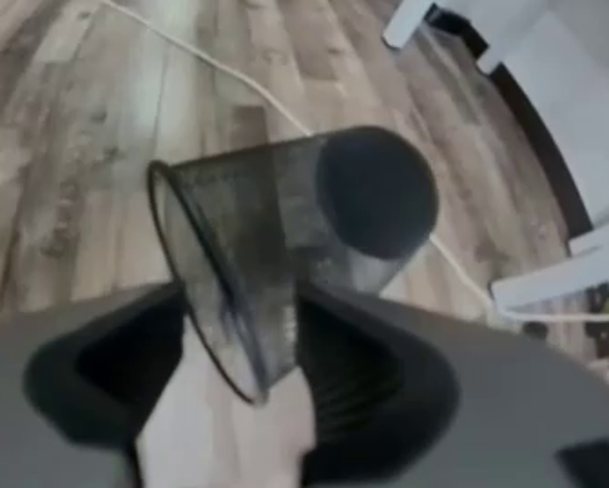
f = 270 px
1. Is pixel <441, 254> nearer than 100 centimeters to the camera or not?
yes
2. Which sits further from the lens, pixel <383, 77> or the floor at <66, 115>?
pixel <383, 77>
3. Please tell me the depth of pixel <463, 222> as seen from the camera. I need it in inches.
About 23.2 inches from the camera.
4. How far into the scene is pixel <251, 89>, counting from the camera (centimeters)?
Around 46.5 centimeters.
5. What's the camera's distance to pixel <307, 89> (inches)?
The depth is 20.5 inches.
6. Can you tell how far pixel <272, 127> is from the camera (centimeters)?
The depth is 46.2 centimeters.
